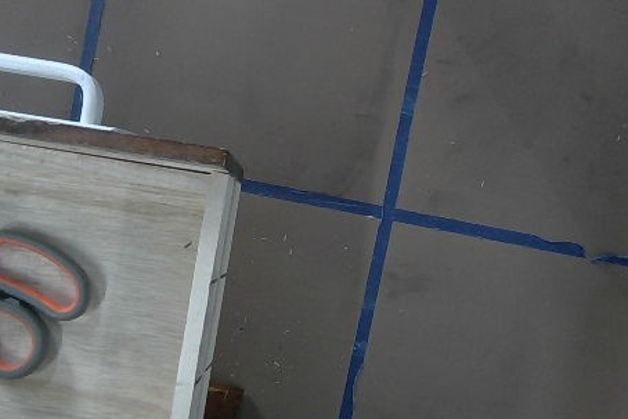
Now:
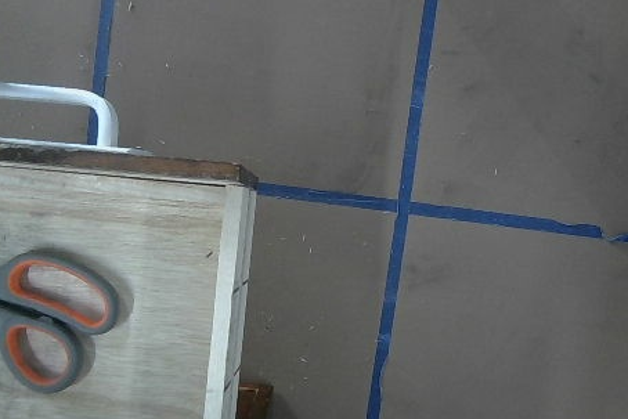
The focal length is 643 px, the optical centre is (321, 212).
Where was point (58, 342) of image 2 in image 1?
[24, 326]
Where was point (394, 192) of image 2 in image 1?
[380, 198]
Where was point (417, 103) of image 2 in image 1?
[408, 109]
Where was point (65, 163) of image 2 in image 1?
[46, 137]
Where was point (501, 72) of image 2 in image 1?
[494, 84]
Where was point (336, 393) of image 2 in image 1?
[308, 399]
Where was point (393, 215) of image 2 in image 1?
[377, 220]
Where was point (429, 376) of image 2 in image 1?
[403, 387]
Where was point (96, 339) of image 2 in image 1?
[63, 325]
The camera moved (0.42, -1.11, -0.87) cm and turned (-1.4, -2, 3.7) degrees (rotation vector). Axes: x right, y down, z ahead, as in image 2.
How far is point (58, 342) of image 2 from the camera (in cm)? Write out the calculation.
Same point in image 1: (24, 326)
Lens distortion: small
With the camera's turn undone = (24, 326) rotated by (1.4, 2, -3.7) degrees = (59, 326)
Disparity in y = 326 - 342 = -16 px
Pixels from centre = 326 - 212 = 114 px
Depth = (focal length * move down - pixels from centre * move ahead) / disparity = (643 * (-1.11) - 114 * (-0.87)) / (-16) = (-713.73 - (-99.18)) / (-16) = -614.55 / (-16) = 38.4 cm
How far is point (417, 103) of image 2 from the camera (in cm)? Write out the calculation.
Same point in image 1: (408, 109)
Lens distortion: small
With the camera's turn undone = (408, 109) rotated by (1.4, 2, -3.7) degrees = (424, 86)
Disparity in y = 86 - 103 = -17 px
Pixels from centre = 86 - 212 = -126 px
Depth = (focal length * move down - pixels from centre * move ahead) / disparity = (643 * (-1.11) - (-126) * (-0.87)) / (-17) = (-713.73 - 109.62) / (-17) = -823.35 / (-17) = 48.4 cm
